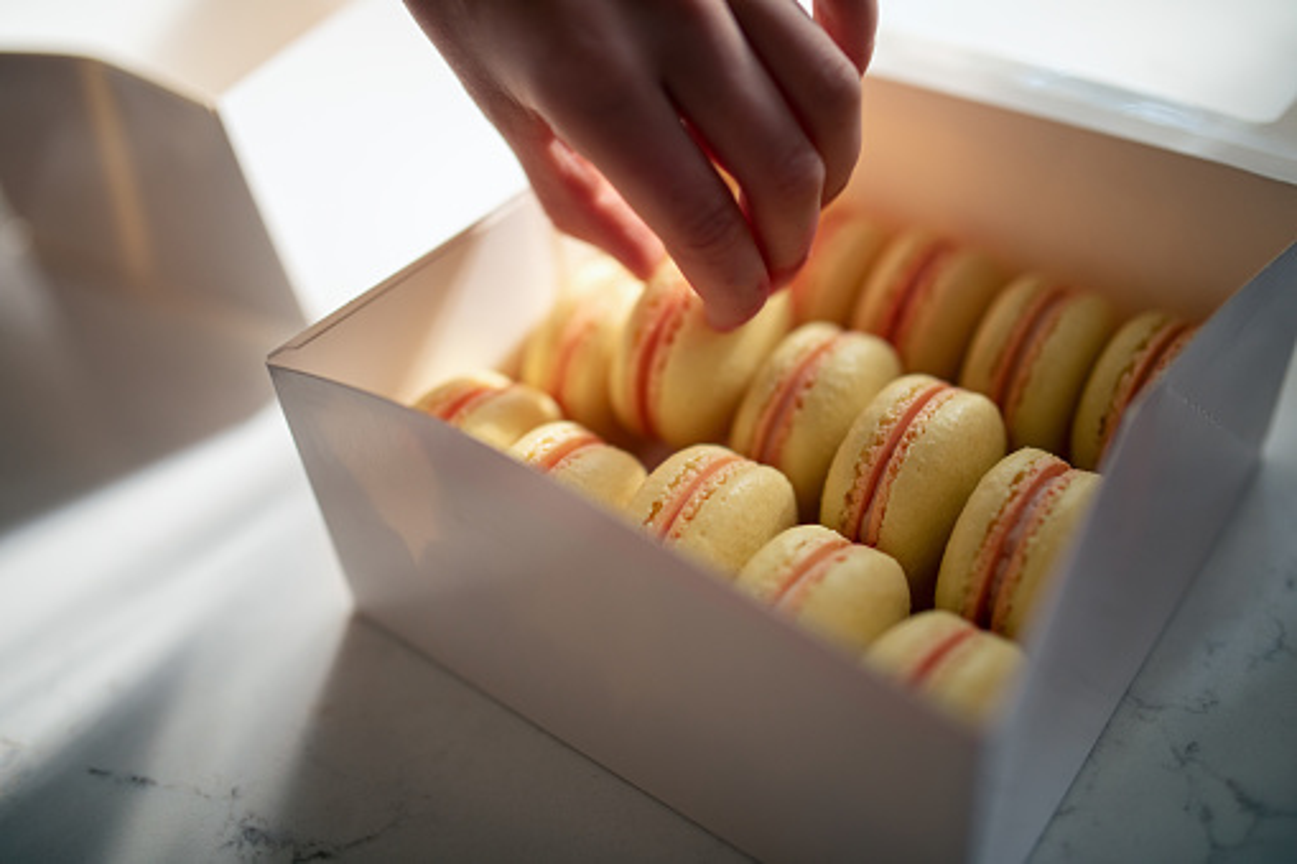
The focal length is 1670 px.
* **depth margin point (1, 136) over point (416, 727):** 4 inches
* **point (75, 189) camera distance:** 20 inches
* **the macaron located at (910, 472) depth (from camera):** 15 inches
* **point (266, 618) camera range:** 17 inches
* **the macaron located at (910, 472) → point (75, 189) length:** 11 inches
